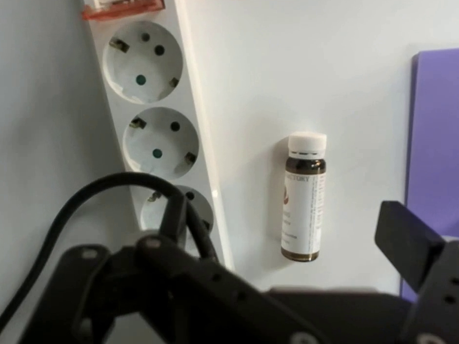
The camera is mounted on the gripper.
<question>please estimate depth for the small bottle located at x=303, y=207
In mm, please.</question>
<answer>About 214 millimetres</answer>
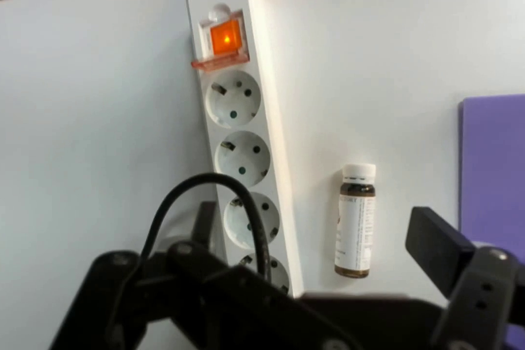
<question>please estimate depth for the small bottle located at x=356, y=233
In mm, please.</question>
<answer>About 246 millimetres</answer>
